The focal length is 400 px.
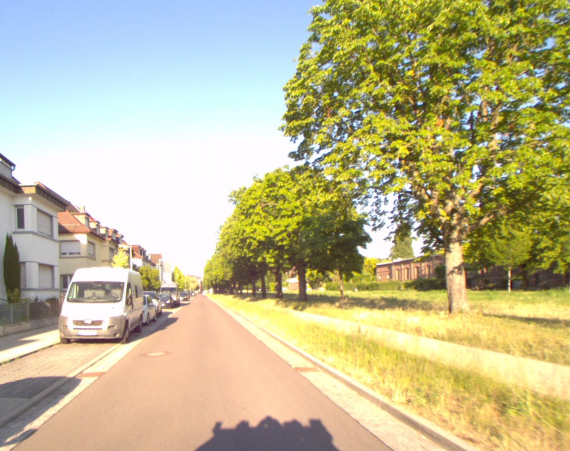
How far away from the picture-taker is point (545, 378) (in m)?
7.68

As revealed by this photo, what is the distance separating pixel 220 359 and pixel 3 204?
52.3 ft

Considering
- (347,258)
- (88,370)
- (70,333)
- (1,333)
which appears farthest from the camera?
(347,258)

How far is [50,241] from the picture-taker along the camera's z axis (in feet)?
72.3

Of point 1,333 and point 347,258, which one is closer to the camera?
point 1,333

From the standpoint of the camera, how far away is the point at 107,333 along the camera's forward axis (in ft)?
34.7

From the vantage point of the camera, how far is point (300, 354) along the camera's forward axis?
34.6 feet

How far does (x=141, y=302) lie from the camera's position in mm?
15162

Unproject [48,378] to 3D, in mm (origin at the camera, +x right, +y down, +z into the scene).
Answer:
(-4796, 3037, 7053)

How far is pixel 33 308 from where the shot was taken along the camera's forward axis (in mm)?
16660

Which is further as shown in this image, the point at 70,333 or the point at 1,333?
the point at 1,333

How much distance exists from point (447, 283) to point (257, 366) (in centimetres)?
772

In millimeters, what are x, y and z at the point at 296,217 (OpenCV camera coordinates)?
(519, -435, 30634)

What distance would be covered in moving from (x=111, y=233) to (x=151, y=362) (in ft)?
142

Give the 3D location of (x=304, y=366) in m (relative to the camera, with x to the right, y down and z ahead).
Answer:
(0.41, 3.20, 9.08)

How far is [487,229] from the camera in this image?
16.9m

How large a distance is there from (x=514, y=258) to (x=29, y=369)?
40965 millimetres

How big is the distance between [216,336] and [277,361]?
5.52 metres

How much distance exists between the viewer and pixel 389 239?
18941 millimetres

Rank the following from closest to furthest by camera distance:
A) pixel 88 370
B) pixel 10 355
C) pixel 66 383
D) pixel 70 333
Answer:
pixel 66 383
pixel 88 370
pixel 10 355
pixel 70 333

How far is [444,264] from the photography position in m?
14.3

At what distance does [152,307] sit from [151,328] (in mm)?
2060

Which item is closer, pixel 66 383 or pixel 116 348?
pixel 66 383
